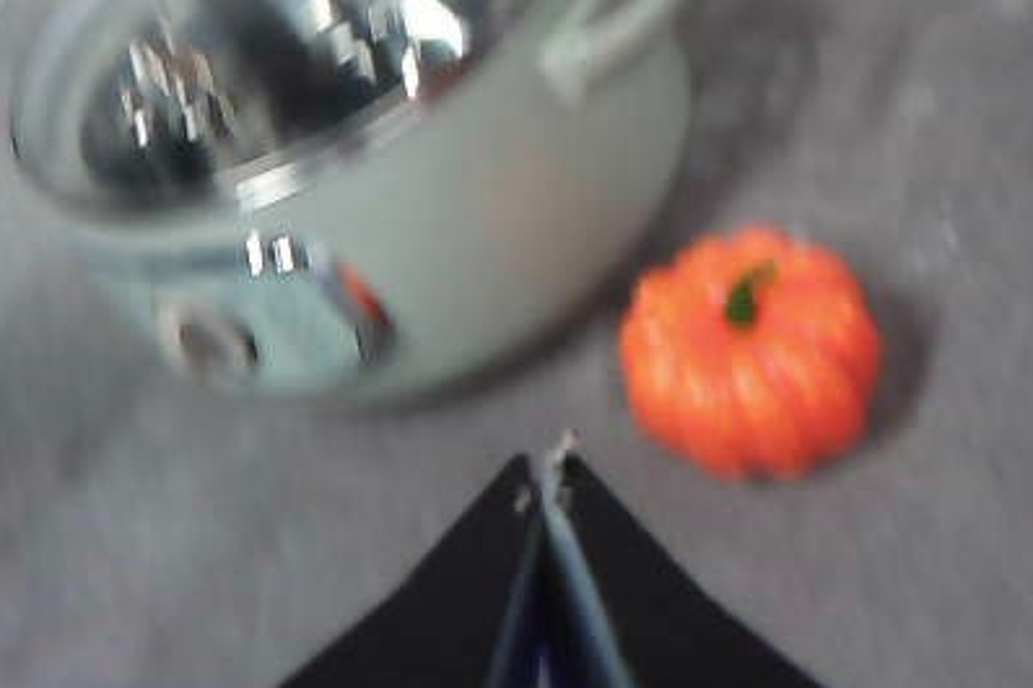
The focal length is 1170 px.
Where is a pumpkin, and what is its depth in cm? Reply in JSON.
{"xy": [751, 354], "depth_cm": 35.4}
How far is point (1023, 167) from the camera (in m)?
0.424
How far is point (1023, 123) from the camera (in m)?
0.437
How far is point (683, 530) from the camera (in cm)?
38.5
